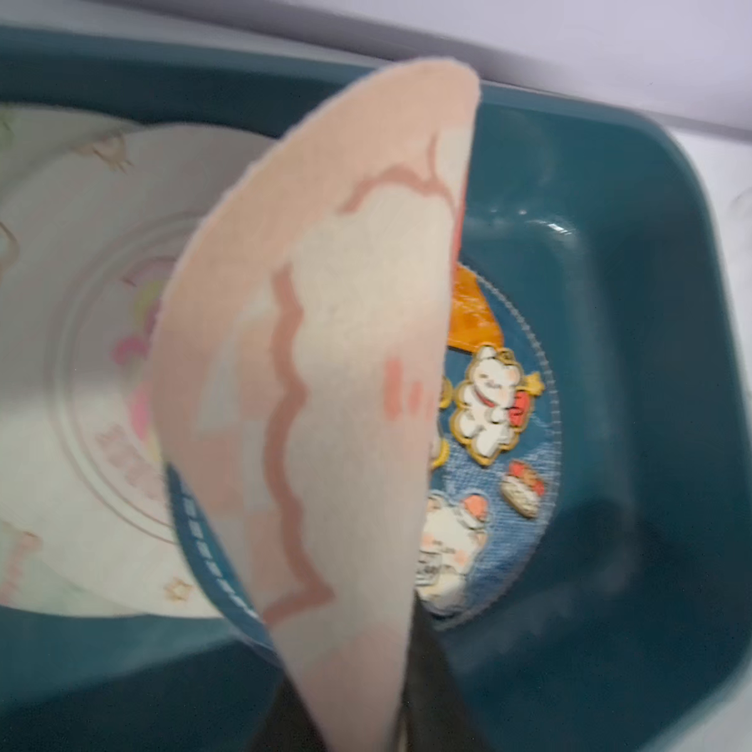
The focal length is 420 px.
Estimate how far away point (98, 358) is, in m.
0.141
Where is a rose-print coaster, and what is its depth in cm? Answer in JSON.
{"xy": [51, 314], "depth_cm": 13.3}
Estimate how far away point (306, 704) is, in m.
0.060
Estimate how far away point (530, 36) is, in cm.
24.5
